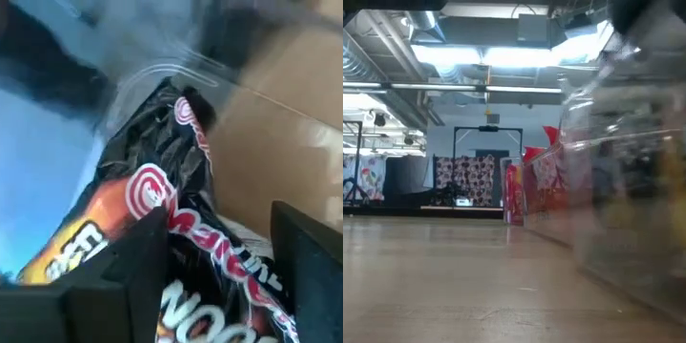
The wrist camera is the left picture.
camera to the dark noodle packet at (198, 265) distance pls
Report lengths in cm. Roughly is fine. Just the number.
9
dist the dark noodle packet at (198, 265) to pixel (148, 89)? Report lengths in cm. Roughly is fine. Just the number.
9
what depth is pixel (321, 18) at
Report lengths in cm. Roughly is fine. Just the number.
11
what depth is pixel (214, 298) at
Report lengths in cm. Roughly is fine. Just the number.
9
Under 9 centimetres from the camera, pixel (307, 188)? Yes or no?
No.
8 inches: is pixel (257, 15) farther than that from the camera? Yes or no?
No.
